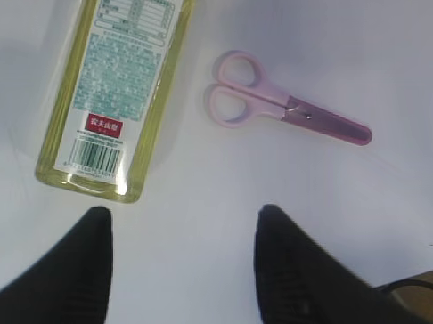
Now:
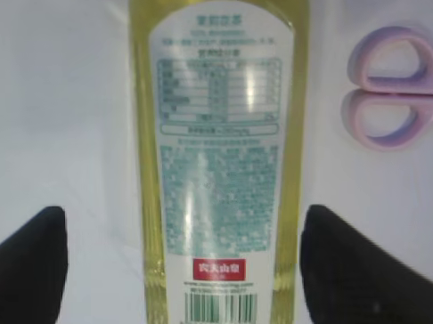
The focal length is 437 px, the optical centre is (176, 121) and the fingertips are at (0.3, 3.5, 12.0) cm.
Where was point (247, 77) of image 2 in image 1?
[154, 7]
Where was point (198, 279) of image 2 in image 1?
[87, 130]
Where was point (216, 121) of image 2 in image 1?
[130, 26]
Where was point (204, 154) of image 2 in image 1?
[117, 44]
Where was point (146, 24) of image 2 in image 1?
out of view
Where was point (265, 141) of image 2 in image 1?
[154, 48]
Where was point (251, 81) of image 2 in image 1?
[156, 10]
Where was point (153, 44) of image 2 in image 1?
out of view
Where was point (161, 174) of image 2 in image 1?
[86, 51]
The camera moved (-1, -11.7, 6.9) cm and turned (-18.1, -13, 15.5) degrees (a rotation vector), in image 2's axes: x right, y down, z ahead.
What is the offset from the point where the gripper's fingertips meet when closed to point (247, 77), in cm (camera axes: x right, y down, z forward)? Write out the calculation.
Match in image 1: (154, 7)
Lens distortion: small
Without the rotation = (154, 7) rotated by (18.1, 13, -15.5) degrees = (202, -162)
Shift in y = -162 - 77 = -239 px
Pixels from centre = -162 - 121 = -283 px
Depth = (focal length * move down - pixels from centre * move ahead) / shift = (437 * (-11.7) - (-283) * 6.9) / (-239) = (-5112.9 - (-1952.7)) / (-239) = -3160.2 / (-239) = 13.2 cm
Right of the camera = (x - centre x) * depth / focal length = (247 - 176) * 13.2 / 437 = 2.1 cm
Down from the camera = (y - centre y) * depth / focal length = (77 - 121) * 13.2 / 437 = -1.3 cm
Offset = (right, down, depth) - fingertips = (2.1, -1.3, 13.2) - (0.3, 3.5, 12.0) = (1.8, -4.8, 1.2) cm
Between the fingers? no
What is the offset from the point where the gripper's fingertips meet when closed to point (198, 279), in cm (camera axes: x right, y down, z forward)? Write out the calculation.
Match in image 1: (87, 130)
Lens distortion: small
Without the rotation = (87, 130) rotated by (18.1, 13, -15.5) degrees = (172, 1)
Shift in y = 1 - 279 = -278 px
Pixels from centre = 1 - 121 = -120 px
Depth = (focal length * move down - pixels from centre * move ahead) / shift = (437 * (-11.7) - (-120) * 6.9) / (-278) = (-5112.9 - (-828)) / (-278) = -4284.9 / (-278) = 15.4 cm
Right of the camera = (x - centre x) * depth / focal length = (198 - 176) * 15.4 / 437 = 0.8 cm
Down from the camera = (y - centre y) * depth / focal length = (279 - 121) * 15.4 / 437 = 5.6 cm
Offset = (right, down, depth) - fingertips = (0.8, 5.6, 15.4) - (0.3, 3.5, 12.0) = (0.5, 2.1, 3.4) cm
Between the fingers? no
